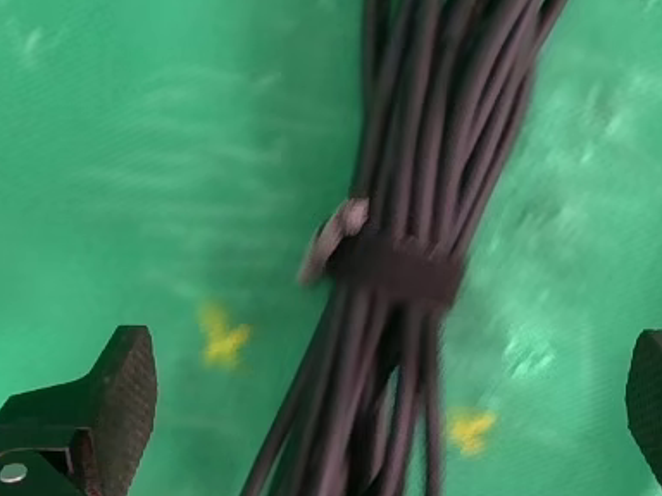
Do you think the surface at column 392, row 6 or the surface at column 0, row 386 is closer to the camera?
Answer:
the surface at column 392, row 6
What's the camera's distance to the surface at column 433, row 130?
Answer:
14.6 cm
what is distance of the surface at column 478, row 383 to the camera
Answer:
17.9 cm
